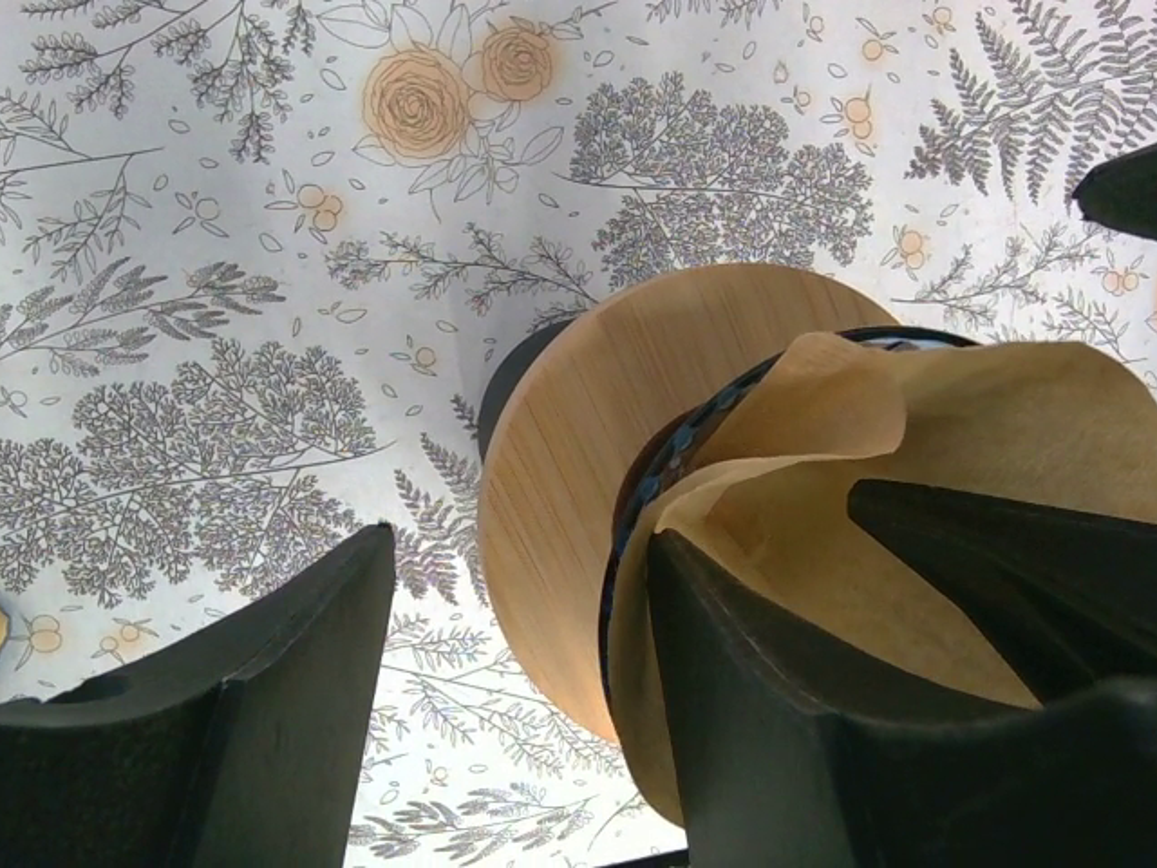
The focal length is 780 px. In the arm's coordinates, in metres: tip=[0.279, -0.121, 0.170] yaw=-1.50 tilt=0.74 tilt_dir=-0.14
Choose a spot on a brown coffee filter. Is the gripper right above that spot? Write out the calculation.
Brown coffee filter: at (1016, 420)
Going straight down, the gripper lands at: (505, 514)
Error right in the image ≈ 0.075 m
Error up in the image ≈ 0.026 m
Image right, in the arm's axes = (cos(yaw), sin(yaw)) = (cos(-1.50), sin(-1.50)) = (0.071, -0.997)
Image up, in the arm's axes = (-sin(yaw), cos(yaw)) = (0.997, 0.071)
Move = error right × image right + error up × image up = 0.075 × (0.071, -0.997) + 0.026 × (0.997, 0.071) = (0.031, -0.073) m
Goal = tip + move = (0.279, -0.121) + (0.031, -0.073) = (0.310, -0.194) m
Distance to move = √(0.031² + (-0.073)²) = 0.079 m
Lined up (within 0.02 m)? 0.079 ≥ 0.02, so no
